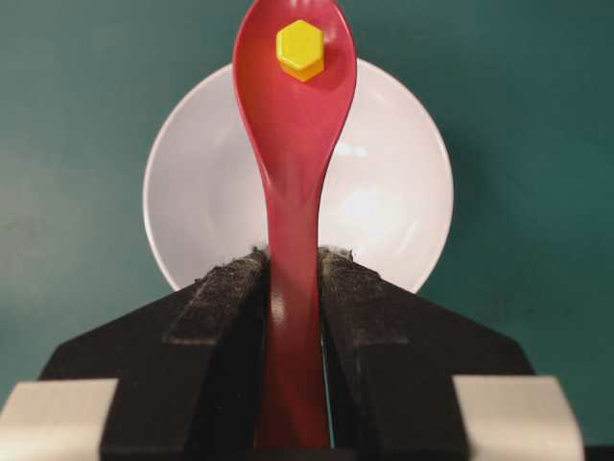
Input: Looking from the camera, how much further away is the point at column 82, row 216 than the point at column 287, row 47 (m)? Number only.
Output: 0.215
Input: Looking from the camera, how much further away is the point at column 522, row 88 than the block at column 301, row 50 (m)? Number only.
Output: 0.223
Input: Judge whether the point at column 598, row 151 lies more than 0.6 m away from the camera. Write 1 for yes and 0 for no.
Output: 0
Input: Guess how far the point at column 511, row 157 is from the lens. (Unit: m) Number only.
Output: 0.378
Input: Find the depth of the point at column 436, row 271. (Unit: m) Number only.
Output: 0.365
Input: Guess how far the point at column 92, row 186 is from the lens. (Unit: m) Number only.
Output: 0.383
